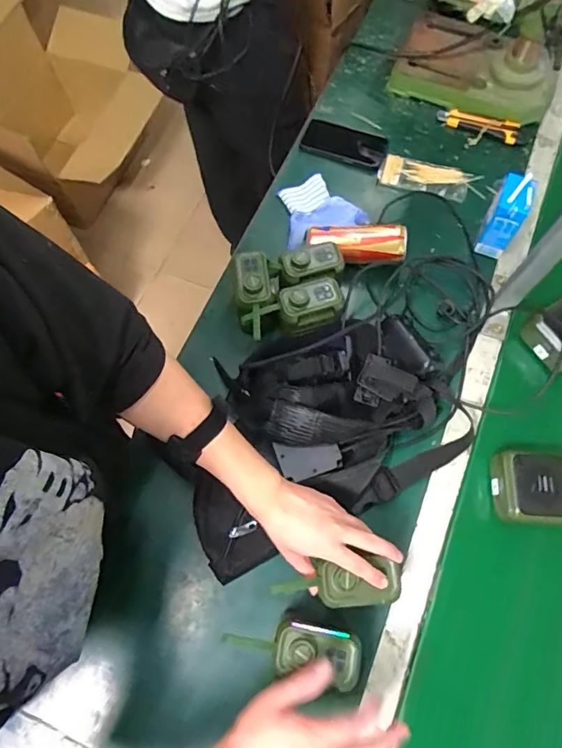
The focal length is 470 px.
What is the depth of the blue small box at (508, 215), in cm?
70.6
